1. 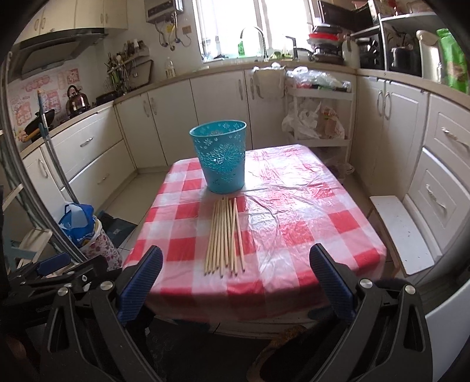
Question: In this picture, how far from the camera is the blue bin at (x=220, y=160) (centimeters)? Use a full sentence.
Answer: The distance between the lens and the blue bin at (x=220, y=160) is 39.7 cm.

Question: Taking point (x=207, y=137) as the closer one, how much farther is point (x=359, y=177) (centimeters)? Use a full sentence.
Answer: Seen from the camera, point (x=359, y=177) lies further off than point (x=207, y=137) by about 64.3 cm.

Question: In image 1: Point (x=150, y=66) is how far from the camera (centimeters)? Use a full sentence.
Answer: The distance from the camera to point (x=150, y=66) is 133.6 cm.

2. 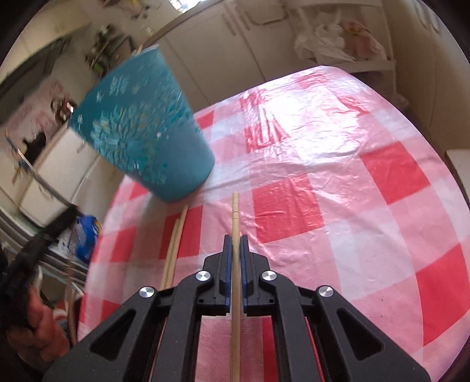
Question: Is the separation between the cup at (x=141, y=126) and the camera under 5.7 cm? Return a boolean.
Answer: False

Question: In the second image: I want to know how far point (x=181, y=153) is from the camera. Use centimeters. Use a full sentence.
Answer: The range from the camera to point (x=181, y=153) is 17.8 cm.

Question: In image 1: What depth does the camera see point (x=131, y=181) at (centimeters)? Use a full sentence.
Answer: The estimated depth of point (x=131, y=181) from the camera is 151.4 cm.

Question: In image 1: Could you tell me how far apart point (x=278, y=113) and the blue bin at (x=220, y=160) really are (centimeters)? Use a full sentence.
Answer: The distance separating point (x=278, y=113) and the blue bin at (x=220, y=160) is roughly 88.0 cm.

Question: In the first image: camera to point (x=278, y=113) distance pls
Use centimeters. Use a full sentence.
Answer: The z-distance from the camera to point (x=278, y=113) is 107.7 cm.

